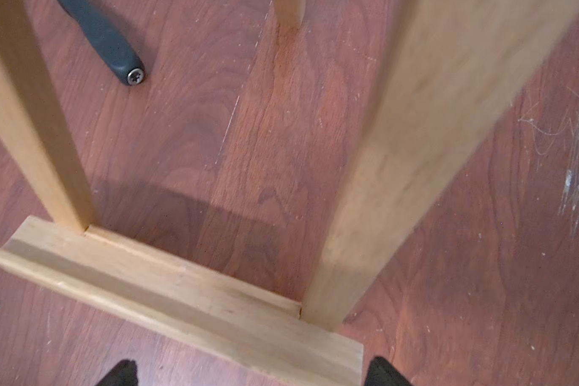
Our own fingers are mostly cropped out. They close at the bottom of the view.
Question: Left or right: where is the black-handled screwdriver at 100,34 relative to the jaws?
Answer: Pretty sure it's left.

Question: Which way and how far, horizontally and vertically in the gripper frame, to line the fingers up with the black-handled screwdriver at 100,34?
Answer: Move the gripper 11.4 centimeters to the left and 10.4 centimeters up.

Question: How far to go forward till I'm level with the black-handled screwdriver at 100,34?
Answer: 17.8 centimeters from the fingertips.

